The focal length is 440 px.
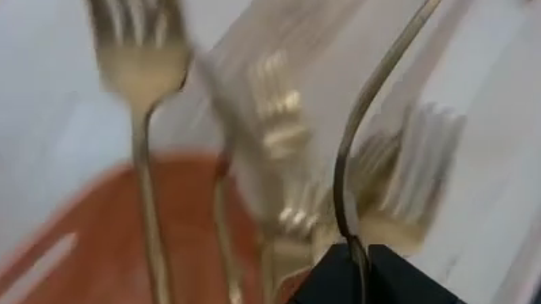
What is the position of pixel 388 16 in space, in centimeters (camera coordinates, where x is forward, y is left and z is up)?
(26.6, -7.2, 8.1)

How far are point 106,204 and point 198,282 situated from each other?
5.7 centimetres

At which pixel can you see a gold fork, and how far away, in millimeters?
[350, 144], 240 millimeters

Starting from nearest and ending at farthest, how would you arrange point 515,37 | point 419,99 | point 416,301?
1. point 416,301
2. point 419,99
3. point 515,37

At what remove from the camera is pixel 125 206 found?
0.215 m

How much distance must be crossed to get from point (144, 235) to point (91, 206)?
0.089ft

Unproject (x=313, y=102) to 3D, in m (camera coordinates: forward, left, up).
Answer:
(0.245, -0.025, 0.027)

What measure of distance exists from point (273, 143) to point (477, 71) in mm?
143

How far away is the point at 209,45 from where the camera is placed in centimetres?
24.1

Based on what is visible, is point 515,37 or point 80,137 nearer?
point 80,137

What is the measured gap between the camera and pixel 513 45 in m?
0.281

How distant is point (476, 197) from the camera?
0.823ft

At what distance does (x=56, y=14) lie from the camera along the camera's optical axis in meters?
0.230

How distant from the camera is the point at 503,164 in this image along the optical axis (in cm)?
25.9

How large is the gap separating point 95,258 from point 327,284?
6.23 inches

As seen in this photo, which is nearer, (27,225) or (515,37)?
(27,225)

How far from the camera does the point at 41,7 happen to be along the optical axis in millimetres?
229

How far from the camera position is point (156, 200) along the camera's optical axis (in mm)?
218
